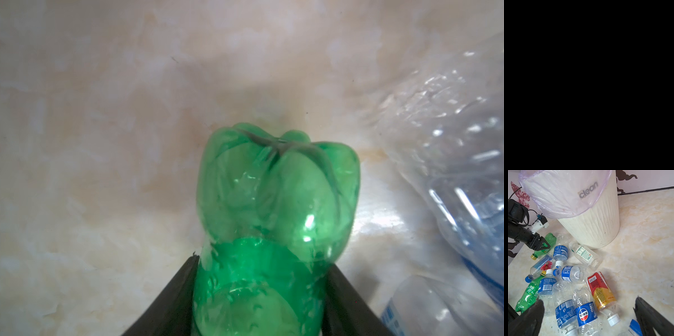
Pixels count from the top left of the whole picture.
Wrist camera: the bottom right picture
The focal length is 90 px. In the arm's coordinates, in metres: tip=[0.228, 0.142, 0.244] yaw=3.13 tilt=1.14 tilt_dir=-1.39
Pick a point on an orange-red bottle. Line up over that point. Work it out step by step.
Orange-red bottle: pixel (600, 290)
Going straight down, the gripper lands at: (616, 315)
Offset right in the image ≈ -0.034 m
Offset up in the image ≈ 0.056 m
Image right, in the arm's axes = (cos(yaw), sin(yaw)) = (cos(3.13), sin(3.13)) = (-1.000, 0.012)
Image up, in the arm's axes = (-sin(yaw), cos(yaw)) = (-0.012, -1.000)
Move = offset right × image right + offset up × image up = -0.034 × (-1.000, 0.012) + 0.056 × (-0.012, -1.000) = (0.033, -0.056) m
New position = tip + move = (0.228, 0.142) + (0.033, -0.056) = (0.261, 0.086) m
Distance to move = √(0.033² + (-0.056)²) = 0.065 m
Lined up to begin with (within 0.02 m)? 0.065 ≥ 0.02, so no
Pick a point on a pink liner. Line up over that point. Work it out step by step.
Pink liner: pixel (582, 205)
Going straight down, the gripper lands at: (616, 315)
Offset right in the image ≈ -0.022 m
Offset up in the image ≈ 0.208 m
Image right, in the arm's axes = (cos(yaw), sin(yaw)) = (cos(3.13), sin(3.13)) = (-1.000, 0.012)
Image up, in the arm's axes = (-sin(yaw), cos(yaw)) = (-0.012, -1.000)
Move = offset right × image right + offset up × image up = -0.022 × (-1.000, 0.012) + 0.208 × (-0.012, -1.000) = (0.020, -0.208) m
New position = tip + move = (0.228, 0.142) + (0.020, -0.208) = (0.248, -0.066) m
Distance to move = √(0.020² + (-0.208)²) = 0.209 m
Lined up to begin with (within 0.02 m)? 0.209 ≥ 0.02, so no
